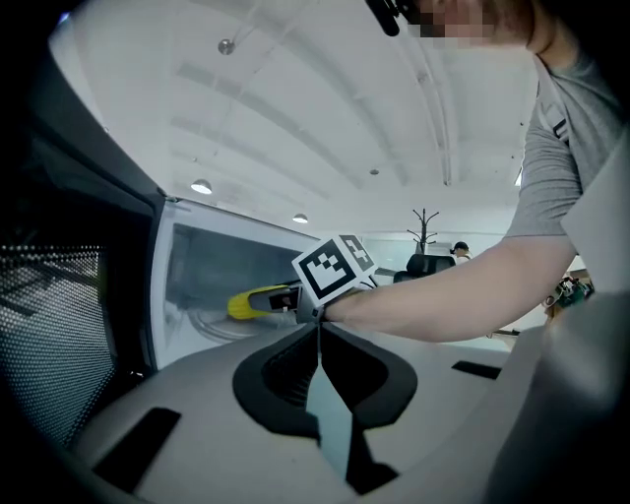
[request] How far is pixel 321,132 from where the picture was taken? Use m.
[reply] I'd estimate 2.724 metres.
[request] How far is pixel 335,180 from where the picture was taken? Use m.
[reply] I'd estimate 4.500 metres.
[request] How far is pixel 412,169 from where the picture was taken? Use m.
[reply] I'd estimate 3.071 metres.
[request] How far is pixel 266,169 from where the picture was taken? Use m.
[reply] I'd estimate 4.116 metres.
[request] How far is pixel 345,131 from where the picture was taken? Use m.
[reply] I'd estimate 2.575 metres.
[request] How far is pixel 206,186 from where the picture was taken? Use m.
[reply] I'd estimate 2.754 metres.
